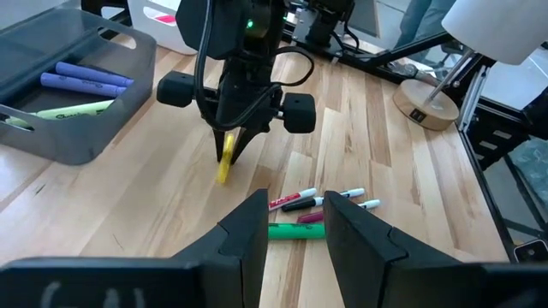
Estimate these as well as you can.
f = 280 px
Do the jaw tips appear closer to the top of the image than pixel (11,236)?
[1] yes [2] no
1
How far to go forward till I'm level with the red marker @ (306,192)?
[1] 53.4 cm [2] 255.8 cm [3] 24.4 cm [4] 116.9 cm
3
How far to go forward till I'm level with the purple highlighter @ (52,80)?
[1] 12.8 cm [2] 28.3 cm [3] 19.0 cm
2
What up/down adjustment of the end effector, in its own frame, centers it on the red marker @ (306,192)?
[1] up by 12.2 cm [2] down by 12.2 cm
2
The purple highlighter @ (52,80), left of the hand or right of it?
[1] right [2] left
2
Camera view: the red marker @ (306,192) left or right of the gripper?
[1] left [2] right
2
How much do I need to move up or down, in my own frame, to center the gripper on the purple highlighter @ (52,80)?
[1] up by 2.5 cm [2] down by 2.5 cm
1
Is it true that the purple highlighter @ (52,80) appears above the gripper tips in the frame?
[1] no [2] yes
2
